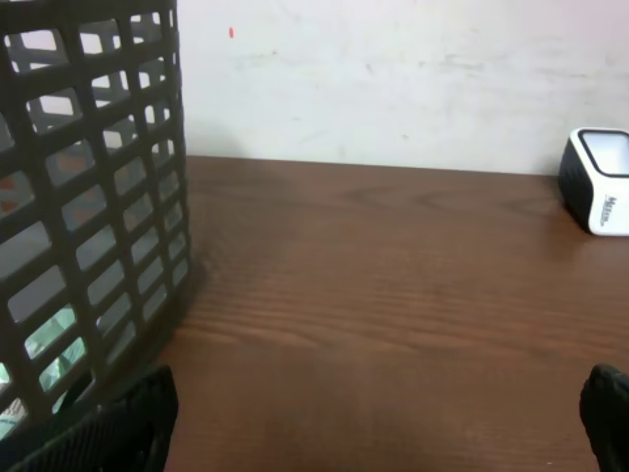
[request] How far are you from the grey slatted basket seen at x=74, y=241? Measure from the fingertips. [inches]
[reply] About 6.9 in from the grey slatted basket seen at x=74, y=241.
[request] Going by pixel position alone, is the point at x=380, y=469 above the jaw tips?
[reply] No.
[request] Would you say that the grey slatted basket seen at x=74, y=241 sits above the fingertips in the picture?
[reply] Yes.
